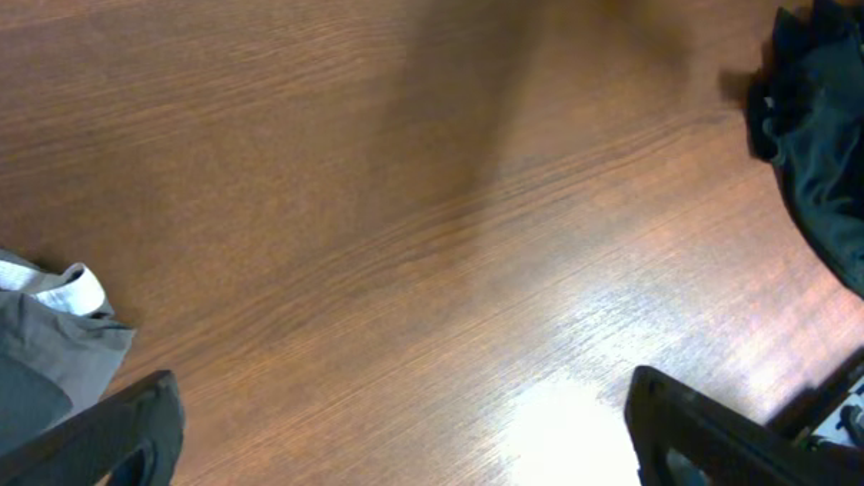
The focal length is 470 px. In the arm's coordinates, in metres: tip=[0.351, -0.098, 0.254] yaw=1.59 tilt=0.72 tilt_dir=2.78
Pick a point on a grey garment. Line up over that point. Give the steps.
Grey garment: at (67, 345)
Going straight down, the gripper lands at: (296, 342)
Error right in the image ≈ -0.136 m
Error up in the image ≈ 0.001 m
Image right, in the arm's axes = (cos(yaw), sin(yaw)) = (cos(1.59), sin(1.59)) = (-0.019, 1.000)
Image up, in the arm's axes = (-sin(yaw), cos(yaw)) = (-1.000, -0.019)
Move = error right · image right + error up · image up = -0.136 · (-0.019, 1.000) + 0.001 · (-1.000, -0.019) = (0.002, -0.136) m
New position = tip + move = (0.351, -0.098) + (0.002, -0.136) = (0.353, -0.234) m
Length of the move = √(0.002² + (-0.136)²) = 0.136 m
Lined up to begin with (within 0.02 m)? 0.136 ≥ 0.02, so no
